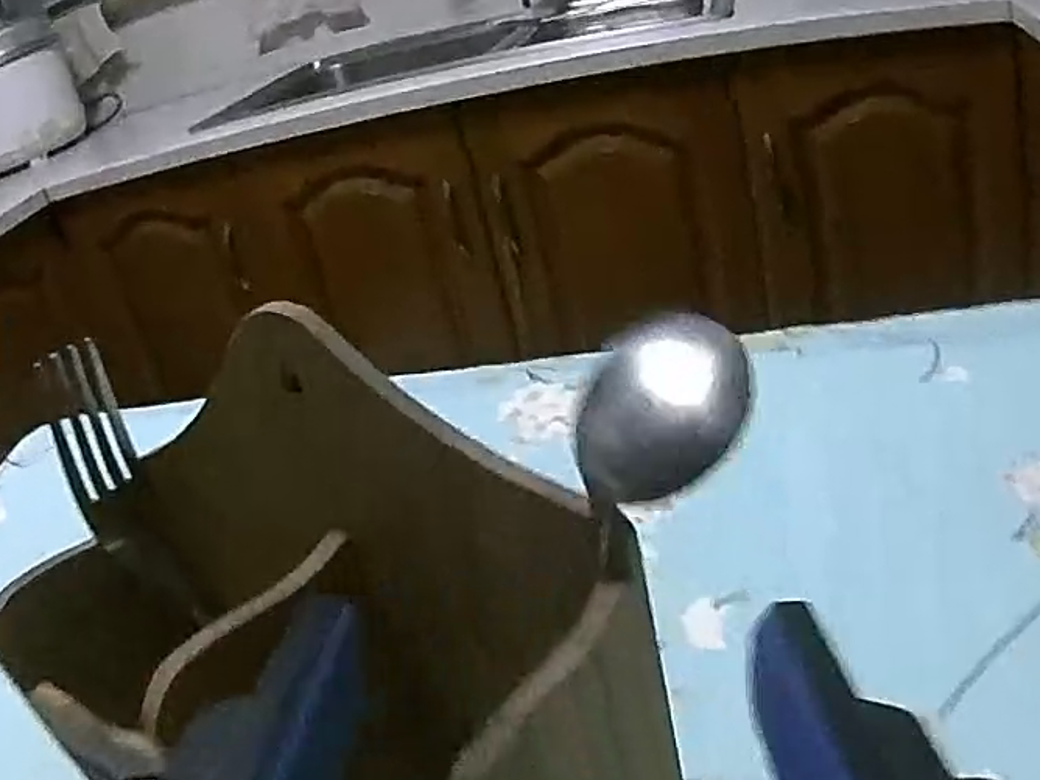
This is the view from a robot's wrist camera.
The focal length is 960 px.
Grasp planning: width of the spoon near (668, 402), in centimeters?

2.5 centimeters.

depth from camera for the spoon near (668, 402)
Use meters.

0.163 meters.

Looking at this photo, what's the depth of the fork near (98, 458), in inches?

9.4 inches.

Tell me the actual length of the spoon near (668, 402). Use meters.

0.037 meters.

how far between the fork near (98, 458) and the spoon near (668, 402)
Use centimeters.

16.3 centimeters.

